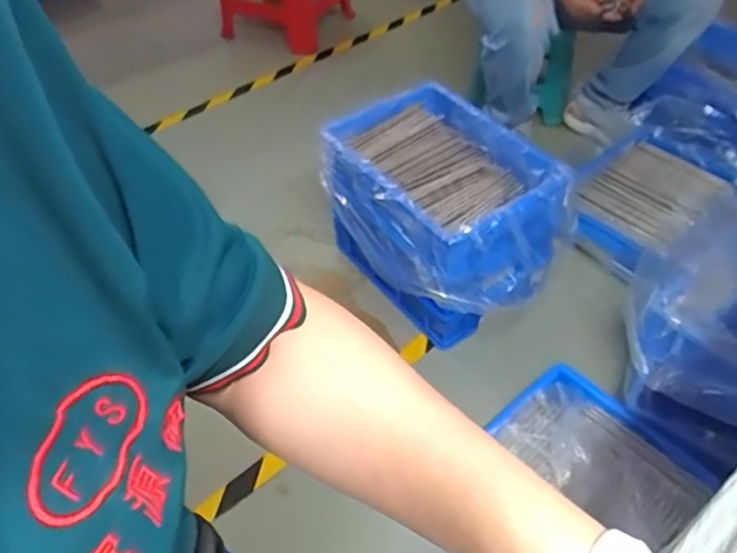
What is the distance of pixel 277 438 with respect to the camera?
1.021ft

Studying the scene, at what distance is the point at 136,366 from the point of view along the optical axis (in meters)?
0.22

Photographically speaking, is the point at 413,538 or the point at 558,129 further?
the point at 558,129

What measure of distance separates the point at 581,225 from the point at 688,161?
33.2 cm

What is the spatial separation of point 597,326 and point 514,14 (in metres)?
0.66

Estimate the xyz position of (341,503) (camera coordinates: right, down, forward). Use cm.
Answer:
(-4.4, 37.8, 104.7)

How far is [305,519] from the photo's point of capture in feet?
3.47

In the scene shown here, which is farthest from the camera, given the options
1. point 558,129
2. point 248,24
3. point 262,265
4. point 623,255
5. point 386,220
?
point 248,24

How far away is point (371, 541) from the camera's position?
1.00 m

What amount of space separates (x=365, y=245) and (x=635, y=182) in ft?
2.10

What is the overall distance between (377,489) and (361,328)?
83 millimetres

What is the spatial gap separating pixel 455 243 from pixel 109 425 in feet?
2.72

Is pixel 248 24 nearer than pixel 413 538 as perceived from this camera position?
No

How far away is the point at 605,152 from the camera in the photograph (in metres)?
1.46

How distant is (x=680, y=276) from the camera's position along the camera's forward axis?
100.1cm

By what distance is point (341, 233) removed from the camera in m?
1.19

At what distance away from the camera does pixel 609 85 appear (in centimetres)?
143.0

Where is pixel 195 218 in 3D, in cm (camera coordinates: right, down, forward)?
(-7.5, -2.5, 27.4)

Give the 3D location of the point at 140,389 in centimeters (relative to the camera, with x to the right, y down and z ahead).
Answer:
(-7.7, 3.9, 21.7)

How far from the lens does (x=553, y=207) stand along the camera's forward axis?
1.07 meters

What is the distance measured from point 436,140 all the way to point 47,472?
1.14m

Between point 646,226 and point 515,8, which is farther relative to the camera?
point 646,226

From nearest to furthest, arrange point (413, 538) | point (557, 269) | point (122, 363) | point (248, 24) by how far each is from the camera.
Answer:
point (122, 363), point (413, 538), point (557, 269), point (248, 24)
